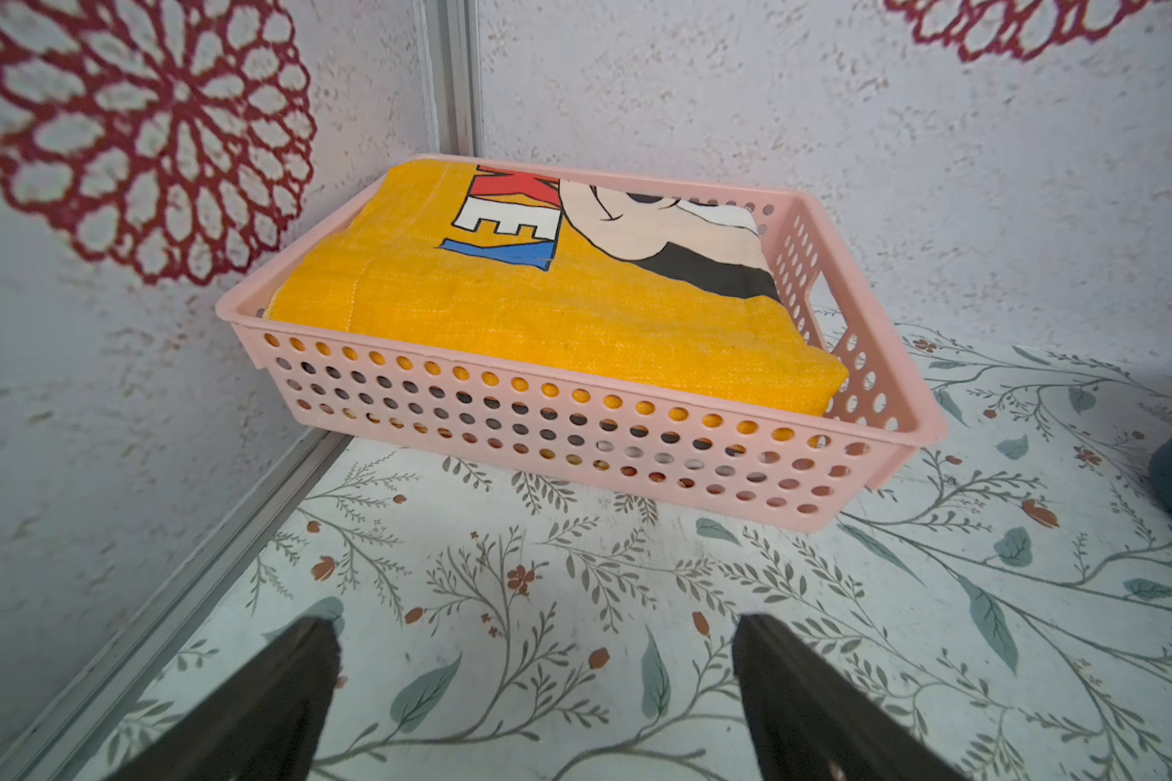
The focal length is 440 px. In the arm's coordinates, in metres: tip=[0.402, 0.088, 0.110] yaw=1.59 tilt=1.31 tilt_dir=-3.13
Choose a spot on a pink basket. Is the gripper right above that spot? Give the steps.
Pink basket: pixel (561, 436)
Going straight down, the gripper lands at: (539, 752)
Error right in the picture ≈ 0.008 m
Error up in the picture ≈ 0.109 m
Picture right, in the arm's axes = (cos(yaw), sin(yaw)) = (cos(1.59), sin(1.59)) = (-0.019, 1.000)
Picture up, in the arm's axes = (-sin(yaw), cos(yaw)) = (-1.000, -0.019)
Move = error right · picture right + error up · picture up = 0.008 · (-0.019, 1.000) + 0.109 · (-1.000, -0.019) = (-0.109, 0.006) m
Target = tip + move = (0.402, 0.088) + (-0.109, 0.006) = (0.293, 0.094) m
Length of the move = √((-0.109)² + 0.006²) = 0.109 m
Lined up (within 0.02 m)? 0.109 ≥ 0.02, so no
